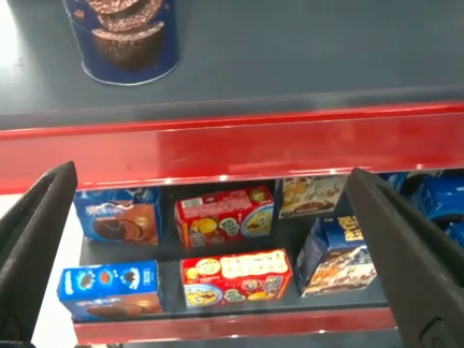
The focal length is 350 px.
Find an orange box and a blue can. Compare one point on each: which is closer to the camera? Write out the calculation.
Orange box: at (242, 277), depth ≈ 48.5 cm
Blue can: at (125, 28), depth ≈ 19.6 cm
Compare the depths: 19.6 < 48.5
Closer to the camera: blue can
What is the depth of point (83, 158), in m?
0.218
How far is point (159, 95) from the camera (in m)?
0.215
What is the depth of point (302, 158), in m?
0.220
